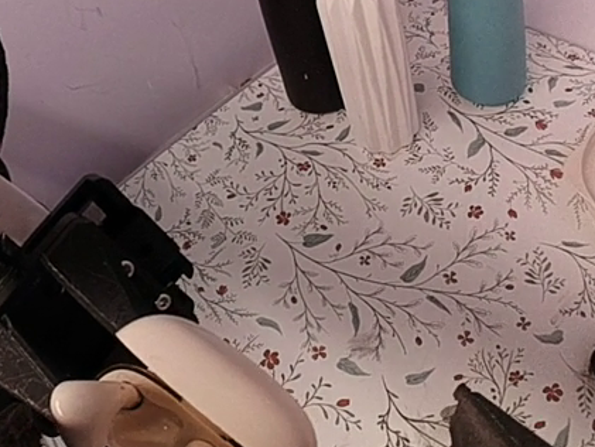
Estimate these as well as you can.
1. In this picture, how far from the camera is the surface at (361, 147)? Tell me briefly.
Seen from the camera, the surface at (361, 147) lies at a depth of 564 mm.
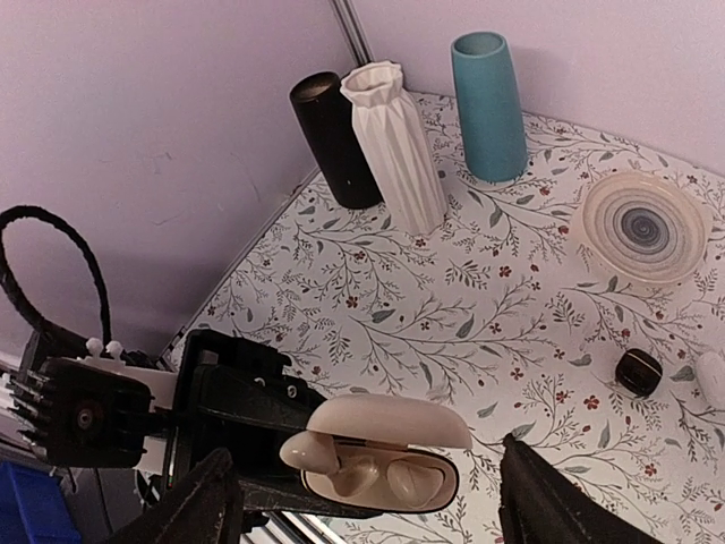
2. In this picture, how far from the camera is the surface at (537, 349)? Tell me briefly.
Seen from the camera, the surface at (537, 349) lies at a depth of 406 mm.
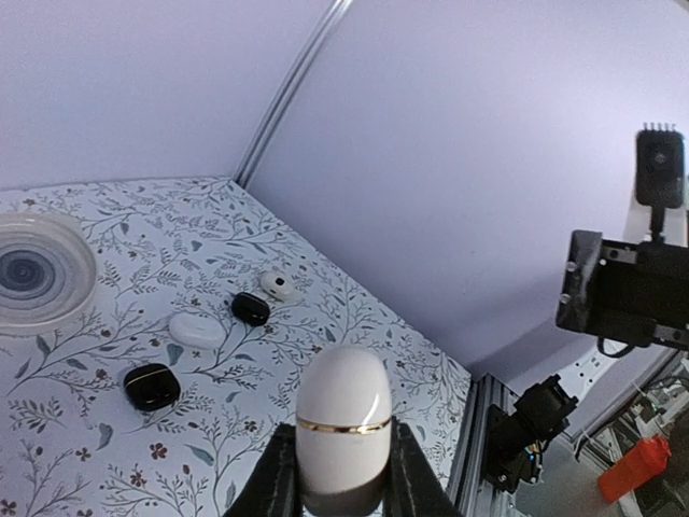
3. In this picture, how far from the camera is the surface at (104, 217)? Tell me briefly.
Seen from the camera, the surface at (104, 217) lies at a depth of 468 mm.
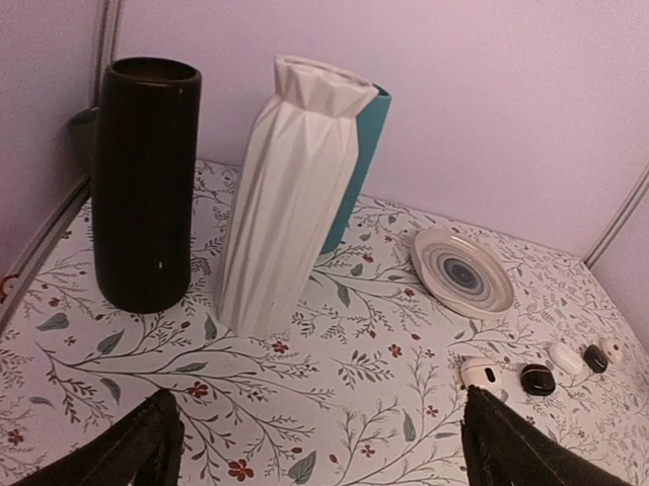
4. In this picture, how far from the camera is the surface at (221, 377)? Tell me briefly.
Seen from the camera, the surface at (221, 377) lies at a depth of 274 mm.
